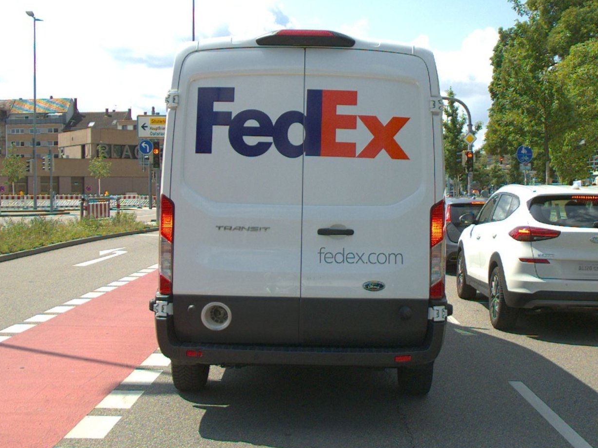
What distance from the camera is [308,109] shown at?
5227 millimetres

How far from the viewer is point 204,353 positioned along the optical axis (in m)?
5.16

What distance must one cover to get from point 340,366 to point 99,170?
70.3 meters

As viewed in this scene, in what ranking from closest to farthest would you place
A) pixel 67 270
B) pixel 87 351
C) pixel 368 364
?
pixel 368 364 < pixel 87 351 < pixel 67 270

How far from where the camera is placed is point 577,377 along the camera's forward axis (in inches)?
264

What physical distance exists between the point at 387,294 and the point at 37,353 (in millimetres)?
4047

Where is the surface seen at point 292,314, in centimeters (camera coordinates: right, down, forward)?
(-4, 55, 507)

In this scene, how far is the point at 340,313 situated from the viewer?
509cm

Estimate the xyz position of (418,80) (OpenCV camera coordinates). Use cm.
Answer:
(80, -92, 524)

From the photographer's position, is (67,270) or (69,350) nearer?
(69,350)

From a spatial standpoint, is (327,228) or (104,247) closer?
(327,228)

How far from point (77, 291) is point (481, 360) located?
679cm

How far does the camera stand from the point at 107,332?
870 cm

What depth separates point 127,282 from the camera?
13287mm

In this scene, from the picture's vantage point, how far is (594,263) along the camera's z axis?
8.43 metres

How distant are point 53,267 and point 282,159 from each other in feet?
37.1

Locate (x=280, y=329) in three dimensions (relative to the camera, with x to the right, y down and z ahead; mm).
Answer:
(-116, 644, 5096)

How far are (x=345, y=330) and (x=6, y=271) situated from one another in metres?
11.1

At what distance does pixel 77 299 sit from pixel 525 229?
6.22 meters

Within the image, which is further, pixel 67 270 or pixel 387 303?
pixel 67 270

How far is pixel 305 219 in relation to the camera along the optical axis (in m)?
5.03

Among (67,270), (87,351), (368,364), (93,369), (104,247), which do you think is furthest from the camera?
(104,247)

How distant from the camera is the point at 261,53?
17.1 ft
